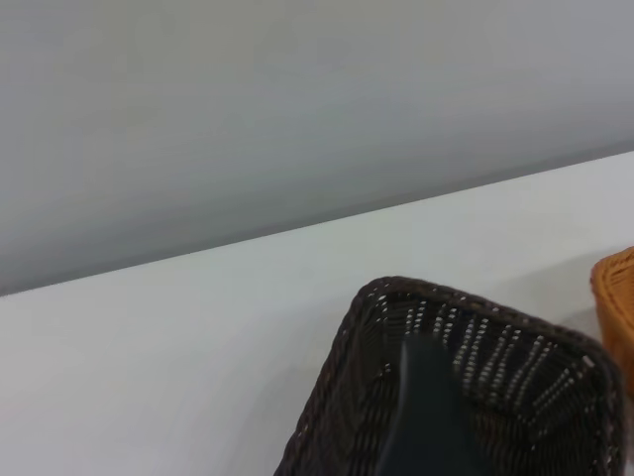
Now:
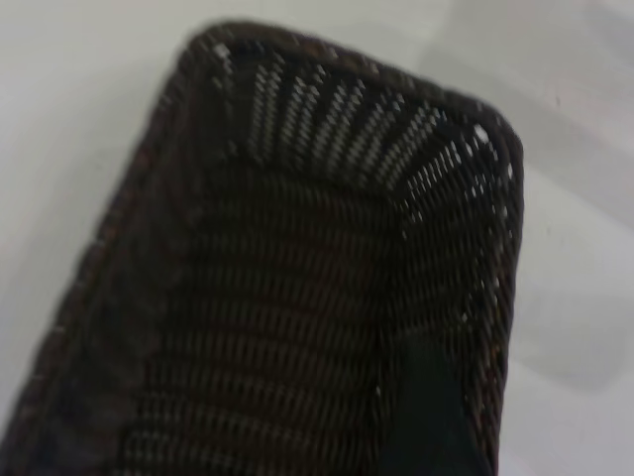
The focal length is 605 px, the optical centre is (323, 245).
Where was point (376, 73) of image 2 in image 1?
[497, 313]
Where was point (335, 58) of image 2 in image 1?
[464, 301]
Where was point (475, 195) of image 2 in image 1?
[587, 413]
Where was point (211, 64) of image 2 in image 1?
[373, 307]
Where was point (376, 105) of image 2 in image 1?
[500, 337]
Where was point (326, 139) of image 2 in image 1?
[461, 362]
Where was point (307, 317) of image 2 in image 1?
out of view
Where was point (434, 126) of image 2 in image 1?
[549, 355]
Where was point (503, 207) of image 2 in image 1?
[608, 423]
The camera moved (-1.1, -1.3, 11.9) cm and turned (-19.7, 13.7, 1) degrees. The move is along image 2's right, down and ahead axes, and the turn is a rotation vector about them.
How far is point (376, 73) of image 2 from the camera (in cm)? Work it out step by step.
Same point in image 1: (497, 313)
Lens distortion: small
With the camera's turn undone = (497, 313) rotated by (19.7, -13.7, -1) degrees = (348, 101)
Disparity in x = 348 − 376 = -28 px
Pixels from centre = 348 − 323 = 25 px
Depth = (focal length × move right − pixels from centre × move ahead) / disparity = (605 × (-1.1) − 25 × 11.9) / (-28) = (-665.5 − 297.5) / (-28) = -963 / (-28) = 34.4 cm
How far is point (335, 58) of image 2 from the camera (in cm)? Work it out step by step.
Same point in image 1: (464, 301)
Lens distortion: small
With the camera's turn undone = (464, 301) rotated by (19.7, -13.7, -1) degrees = (316, 89)
Disparity in y = 89 − 58 = 31 px
Pixels from centre = 89 − 245 = -156 px
Depth = (focal length × move down − pixels from centre × move ahead) / disparity = (605 × (-1.3) − (-156) × 11.9) / 31 = (-786.5 − (-1856.4)) / 31 = 1069.9 / 31 = 34.5 cm
